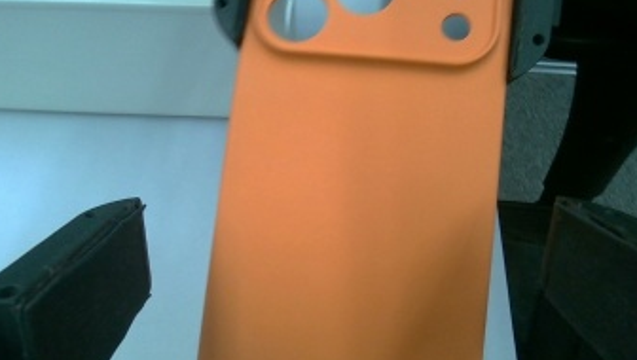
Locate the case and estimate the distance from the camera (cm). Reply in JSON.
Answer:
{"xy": [355, 198], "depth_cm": 10.3}

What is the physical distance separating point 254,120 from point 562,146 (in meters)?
0.437

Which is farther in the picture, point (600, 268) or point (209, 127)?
point (209, 127)

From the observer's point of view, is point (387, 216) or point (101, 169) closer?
point (387, 216)

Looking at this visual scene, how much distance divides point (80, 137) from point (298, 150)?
236 millimetres

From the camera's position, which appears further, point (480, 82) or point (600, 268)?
point (480, 82)

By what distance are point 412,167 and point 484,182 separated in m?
0.018

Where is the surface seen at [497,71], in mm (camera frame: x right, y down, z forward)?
(45, -28, 106)

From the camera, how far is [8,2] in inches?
8.07

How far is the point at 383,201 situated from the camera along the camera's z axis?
4.03 inches

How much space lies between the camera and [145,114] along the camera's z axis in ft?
0.933

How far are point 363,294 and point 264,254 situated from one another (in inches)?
1.02

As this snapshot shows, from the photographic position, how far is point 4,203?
9.78 inches

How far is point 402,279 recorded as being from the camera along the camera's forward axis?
3.95 inches

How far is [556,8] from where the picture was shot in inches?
4.17

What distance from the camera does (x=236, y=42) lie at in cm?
11.2

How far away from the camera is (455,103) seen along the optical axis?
0.344 ft

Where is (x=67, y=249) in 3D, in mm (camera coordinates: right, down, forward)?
(-42, 12, 67)
